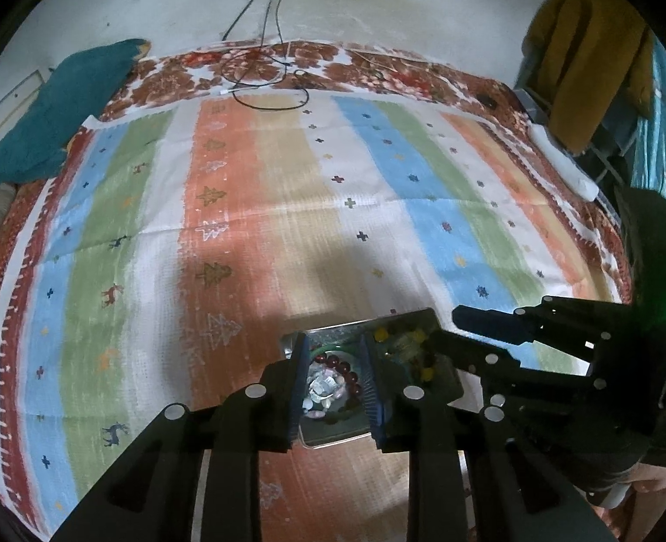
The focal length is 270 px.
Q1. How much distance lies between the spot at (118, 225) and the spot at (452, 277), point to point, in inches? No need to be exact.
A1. Close to 19 inches.

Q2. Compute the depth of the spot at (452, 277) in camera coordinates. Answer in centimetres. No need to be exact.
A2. Around 34 centimetres.

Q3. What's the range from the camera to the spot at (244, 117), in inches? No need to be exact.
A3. I'd say 18 inches.

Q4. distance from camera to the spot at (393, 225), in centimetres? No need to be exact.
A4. Looks like 37 centimetres.

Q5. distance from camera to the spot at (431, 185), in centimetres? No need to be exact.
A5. Somewhere near 44 centimetres.

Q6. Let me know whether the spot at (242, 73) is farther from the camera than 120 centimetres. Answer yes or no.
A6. No

